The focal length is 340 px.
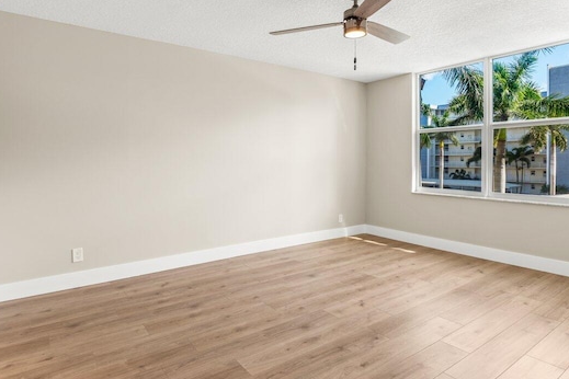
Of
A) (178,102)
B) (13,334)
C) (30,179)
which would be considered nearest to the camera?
(13,334)

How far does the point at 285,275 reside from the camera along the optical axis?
368cm

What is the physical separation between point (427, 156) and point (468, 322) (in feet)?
9.63

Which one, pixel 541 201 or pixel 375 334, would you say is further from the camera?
pixel 541 201

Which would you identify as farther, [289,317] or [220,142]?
[220,142]

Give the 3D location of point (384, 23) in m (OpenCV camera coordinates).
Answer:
(0.94, -1.58, 3.22)

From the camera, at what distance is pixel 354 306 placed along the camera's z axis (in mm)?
2948

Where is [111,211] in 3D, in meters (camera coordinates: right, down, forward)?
(-1.77, 0.23, 3.38)

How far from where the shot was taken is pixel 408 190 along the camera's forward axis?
5.23m

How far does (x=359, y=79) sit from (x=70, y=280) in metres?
4.75

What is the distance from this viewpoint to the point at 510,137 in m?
4.27

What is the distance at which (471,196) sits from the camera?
4.58 meters

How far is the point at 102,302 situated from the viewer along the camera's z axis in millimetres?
2880

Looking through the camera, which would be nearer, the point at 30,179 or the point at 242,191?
the point at 30,179

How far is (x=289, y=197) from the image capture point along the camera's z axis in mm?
4849

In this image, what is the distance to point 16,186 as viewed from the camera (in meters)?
2.88

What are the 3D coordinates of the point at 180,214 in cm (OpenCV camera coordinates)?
(-120, 28, 385)

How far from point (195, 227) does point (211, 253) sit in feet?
1.26

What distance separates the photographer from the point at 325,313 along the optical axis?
279 centimetres

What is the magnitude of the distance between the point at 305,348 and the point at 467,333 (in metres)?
1.19

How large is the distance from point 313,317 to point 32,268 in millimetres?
2534

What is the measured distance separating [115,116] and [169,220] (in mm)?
1247

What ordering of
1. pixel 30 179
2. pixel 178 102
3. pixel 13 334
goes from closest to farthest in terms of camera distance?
pixel 13 334 < pixel 30 179 < pixel 178 102
